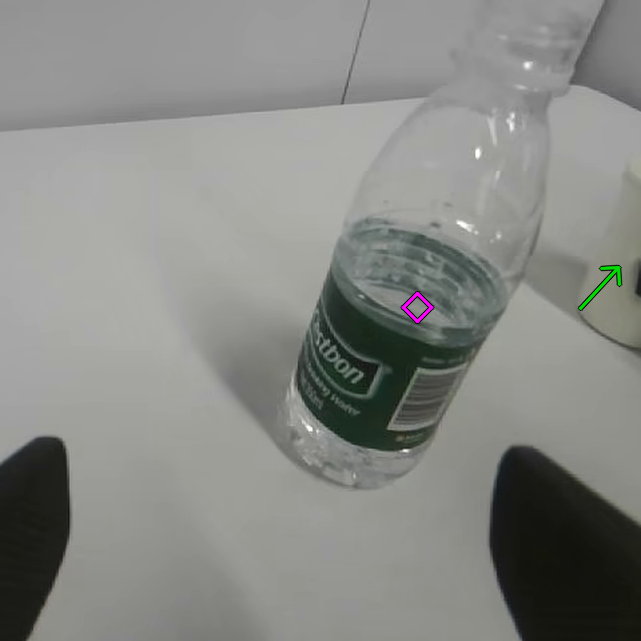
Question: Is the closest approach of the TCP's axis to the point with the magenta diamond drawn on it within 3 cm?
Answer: No.

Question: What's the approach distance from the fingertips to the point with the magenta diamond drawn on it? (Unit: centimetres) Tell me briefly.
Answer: It's 8.6 cm.

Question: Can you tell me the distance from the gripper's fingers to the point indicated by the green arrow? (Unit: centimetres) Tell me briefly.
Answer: Approximately 28.7 cm.

